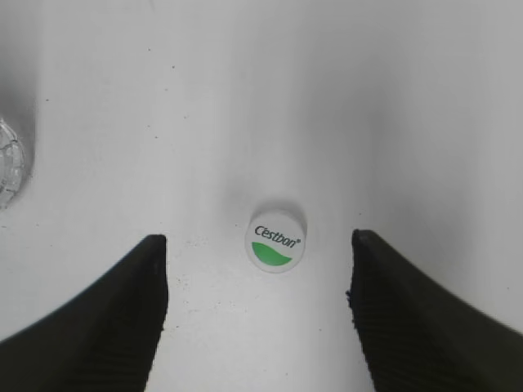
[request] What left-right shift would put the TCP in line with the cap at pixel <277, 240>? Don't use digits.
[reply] right one centimetre
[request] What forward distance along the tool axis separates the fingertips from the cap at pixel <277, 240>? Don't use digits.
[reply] six centimetres
